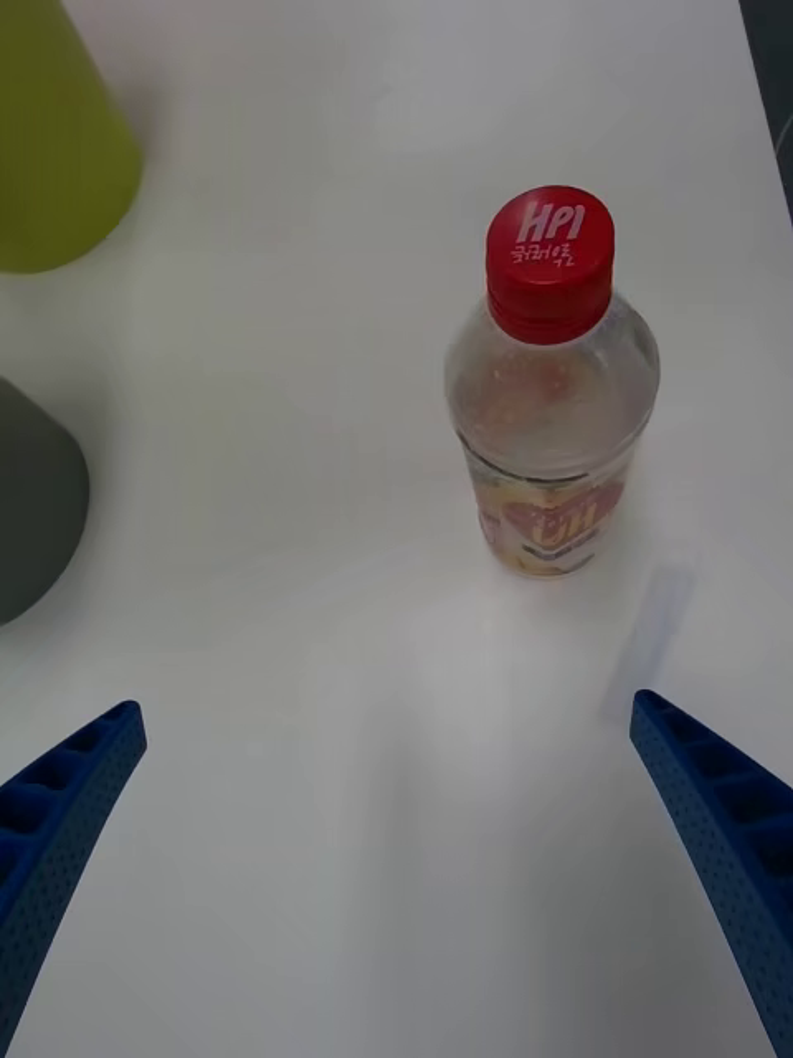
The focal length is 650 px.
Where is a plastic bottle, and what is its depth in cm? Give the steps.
Position in the image: (552, 433)
Edge pixels: (450, 349), (650, 413)
Apparent size = sqrt((650 - 450)**2 + (413 - 349)**2) = 210 px
Actual size ~ 6.4 cm
Distance from the camera = focal length * actual size / apparent size = 650 * 6.4 / 210 = 19.8 cm
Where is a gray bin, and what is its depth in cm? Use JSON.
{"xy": [33, 505], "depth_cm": 36.2}
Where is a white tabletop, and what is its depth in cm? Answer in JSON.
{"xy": [332, 629], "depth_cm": 35.3}
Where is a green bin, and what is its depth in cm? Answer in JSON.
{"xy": [55, 147], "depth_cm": 41.2}
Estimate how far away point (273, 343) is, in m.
0.416
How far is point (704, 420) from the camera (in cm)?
34.1
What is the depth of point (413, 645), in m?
0.341
